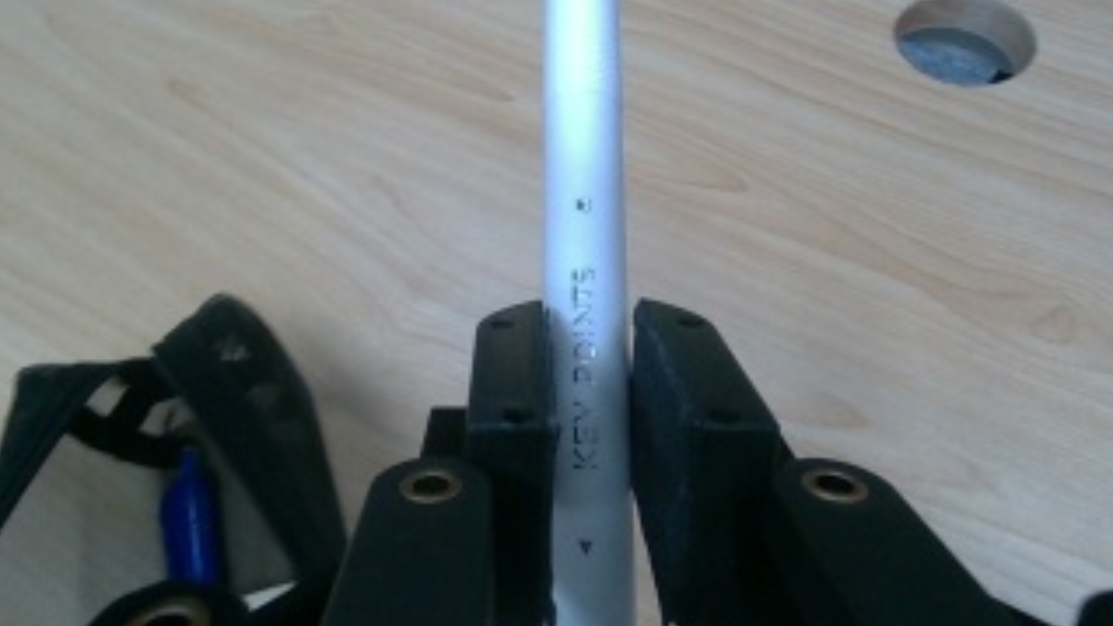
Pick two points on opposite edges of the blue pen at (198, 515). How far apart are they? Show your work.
True size ≈ 1.9 cm
Endpoints: (161, 519), (220, 514)
Size in the image = √((220 - 161)² + (519 - 514)²) = 59 px
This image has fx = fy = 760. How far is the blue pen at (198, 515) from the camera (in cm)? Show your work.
Depth = focal length · true size / size in the image = 760 · 1.9 / 59 = 24.5 cm
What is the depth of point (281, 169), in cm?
30.1
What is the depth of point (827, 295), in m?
0.25
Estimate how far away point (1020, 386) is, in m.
0.23
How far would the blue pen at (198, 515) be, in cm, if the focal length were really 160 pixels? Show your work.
Depth = focal length · true size / size in the image = 160 · 1.9 / 59 = 5.2 cm
